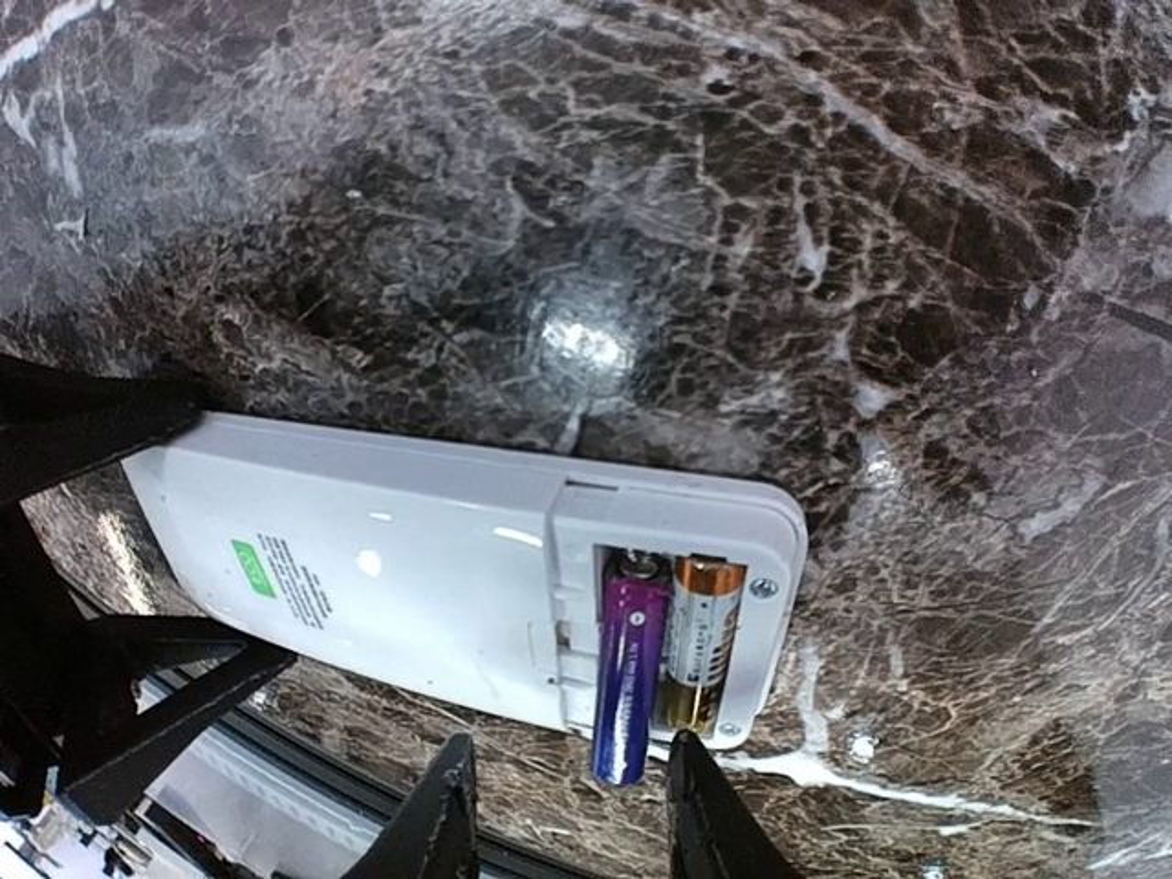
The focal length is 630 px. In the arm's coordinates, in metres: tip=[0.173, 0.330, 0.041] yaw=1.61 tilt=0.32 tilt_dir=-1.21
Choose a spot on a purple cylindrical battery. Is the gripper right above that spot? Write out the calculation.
Purple cylindrical battery: at (636, 599)
Going straight down, the gripper lands at: (583, 726)
Offset right in the image ~ 0.006 m
Offset up in the image ~ 0.028 m
Image right, in the arm's axes = (cos(yaw), sin(yaw)) = (cos(1.61), sin(1.61)) = (-0.039, 0.999)
Image up, in the arm's axes = (-sin(yaw), cos(yaw)) = (-0.999, -0.039)
Move = offset right * image right + offset up * image up = 0.006 * (-0.039, 0.999) + 0.028 * (-0.999, -0.039) = (-0.028, 0.005) m
New position = tip + move = (0.173, 0.330) + (-0.028, 0.005) = (0.145, 0.335) m
Distance to move = sqrt((-0.028)**2 + 0.005**2) = 0.028 m
Lined up (within 0.02 m)? 0.028 >= 0.02, so no
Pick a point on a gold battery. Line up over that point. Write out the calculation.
Gold battery: at (705, 603)
Going straight down, the gripper lands at: (583, 726)
Offset right in the image ~ 0.015 m
Offset up in the image ~ 0.029 m
Image right, in the arm's axes = (cos(yaw), sin(yaw)) = (cos(1.61), sin(1.61)) = (-0.039, 0.999)
Image up, in the arm's axes = (-sin(yaw), cos(yaw)) = (-0.999, -0.039)
Move = offset right * image right + offset up * image up = 0.015 * (-0.039, 0.999) + 0.029 * (-0.999, -0.039) = (-0.030, 0.014) m
New position = tip + move = (0.173, 0.330) + (-0.030, 0.014) = (0.143, 0.344) m
Distance to move = sqrt((-0.030)**2 + 0.014**2) = 0.033 m
Lined up to begin with (within 0.02 m)? 0.033 >= 0.02, so no
